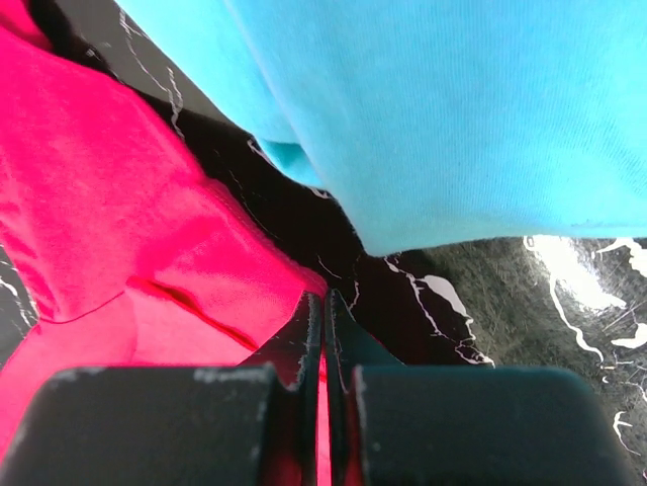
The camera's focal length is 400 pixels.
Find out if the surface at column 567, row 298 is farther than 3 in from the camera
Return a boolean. true
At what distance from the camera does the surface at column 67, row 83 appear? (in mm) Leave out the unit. 185
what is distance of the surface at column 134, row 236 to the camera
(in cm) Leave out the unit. 21.5
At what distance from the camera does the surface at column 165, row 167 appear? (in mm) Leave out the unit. 190
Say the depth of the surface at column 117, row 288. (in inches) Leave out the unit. 9.4
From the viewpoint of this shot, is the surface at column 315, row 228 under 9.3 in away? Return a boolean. true
